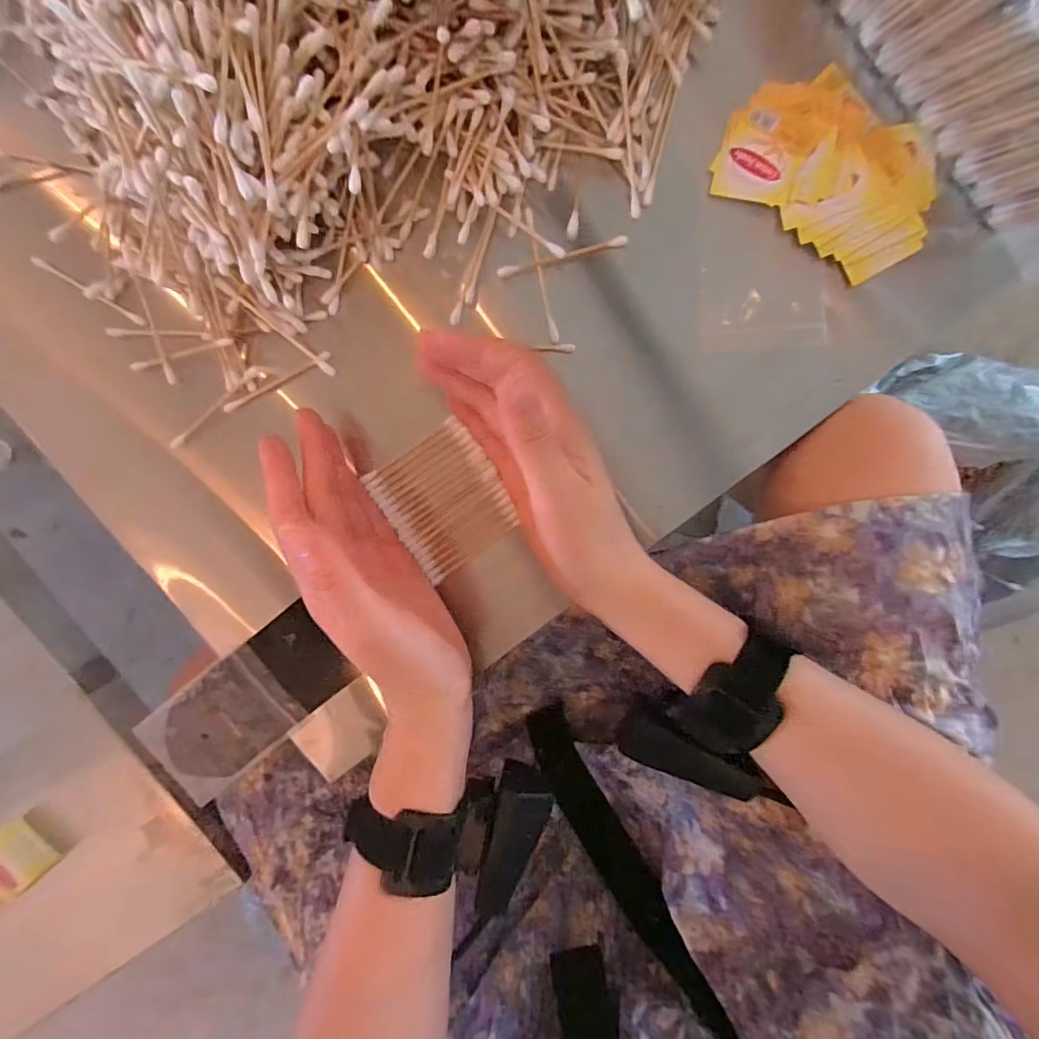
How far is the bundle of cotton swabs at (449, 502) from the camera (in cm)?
29.4
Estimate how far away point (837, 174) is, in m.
0.256
